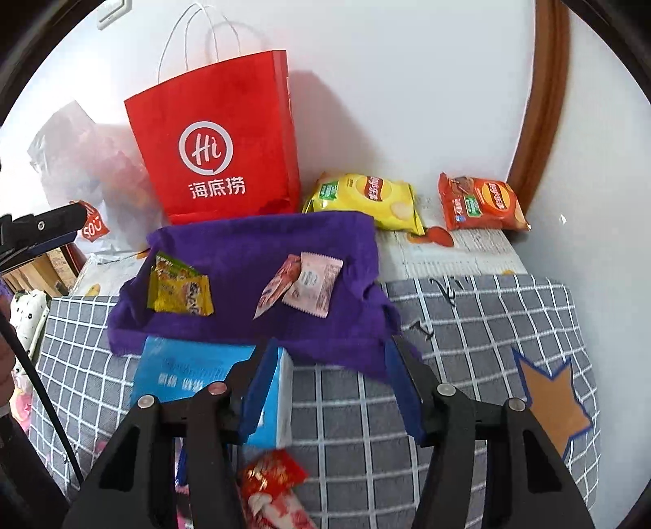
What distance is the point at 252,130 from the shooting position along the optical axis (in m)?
0.265

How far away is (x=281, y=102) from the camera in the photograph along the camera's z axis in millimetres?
243

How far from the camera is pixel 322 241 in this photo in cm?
35.9

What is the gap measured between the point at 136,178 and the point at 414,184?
52.3cm

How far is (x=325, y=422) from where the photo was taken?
0.212m

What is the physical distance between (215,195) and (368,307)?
0.899 feet

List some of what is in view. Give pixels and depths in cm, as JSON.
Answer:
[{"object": "yellow snack packet", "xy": [179, 289], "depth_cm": 26.2}, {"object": "red paper bag", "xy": [216, 143], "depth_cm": 27.4}, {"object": "purple cloth", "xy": [252, 252], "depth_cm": 35.2}, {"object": "yellow chip bag", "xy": [366, 195], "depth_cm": 38.3}, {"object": "blue tissue pack", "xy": [204, 374], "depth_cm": 18.3}]

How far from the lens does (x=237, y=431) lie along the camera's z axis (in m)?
0.060

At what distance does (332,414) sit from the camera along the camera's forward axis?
0.712ft

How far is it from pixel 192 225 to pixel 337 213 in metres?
0.234

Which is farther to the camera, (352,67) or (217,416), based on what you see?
(352,67)

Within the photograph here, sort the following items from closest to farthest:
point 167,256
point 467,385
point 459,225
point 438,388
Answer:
1. point 438,388
2. point 467,385
3. point 167,256
4. point 459,225

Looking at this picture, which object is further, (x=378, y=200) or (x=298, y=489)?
(x=378, y=200)

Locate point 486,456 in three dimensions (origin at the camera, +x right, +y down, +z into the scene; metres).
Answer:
(0.153, 0.176, 0.163)

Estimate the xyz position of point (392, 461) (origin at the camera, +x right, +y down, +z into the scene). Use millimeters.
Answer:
(56, 170, 181)

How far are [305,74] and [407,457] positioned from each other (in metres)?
0.515

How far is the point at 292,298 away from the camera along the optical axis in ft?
0.944

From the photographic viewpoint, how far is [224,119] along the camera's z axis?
0.248 meters
